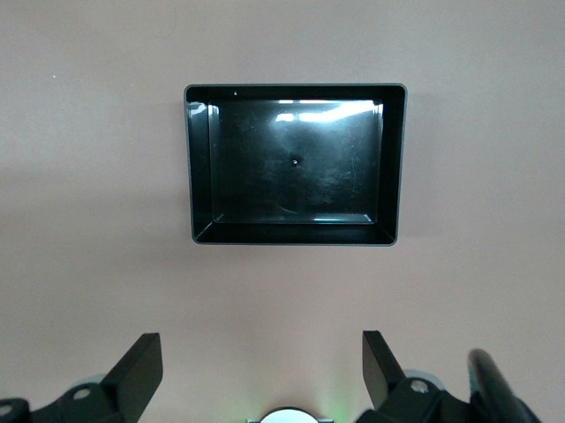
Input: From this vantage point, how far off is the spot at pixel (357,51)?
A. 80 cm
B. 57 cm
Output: B
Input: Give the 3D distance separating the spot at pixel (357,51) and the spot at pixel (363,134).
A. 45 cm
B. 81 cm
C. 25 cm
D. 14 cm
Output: D
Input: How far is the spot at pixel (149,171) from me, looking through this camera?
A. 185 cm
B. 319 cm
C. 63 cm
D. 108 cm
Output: C
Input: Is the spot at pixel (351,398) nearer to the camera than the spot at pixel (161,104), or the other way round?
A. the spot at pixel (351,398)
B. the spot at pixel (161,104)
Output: B
